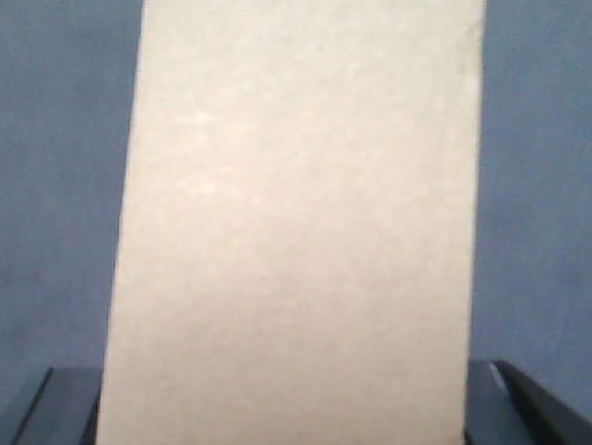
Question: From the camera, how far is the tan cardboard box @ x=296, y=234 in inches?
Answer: 3.4 inches

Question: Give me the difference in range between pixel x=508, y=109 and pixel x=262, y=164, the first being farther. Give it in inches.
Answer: 18.0 inches

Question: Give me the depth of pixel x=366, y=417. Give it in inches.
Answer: 3.3 inches

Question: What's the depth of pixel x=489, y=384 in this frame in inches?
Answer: 3.8 inches

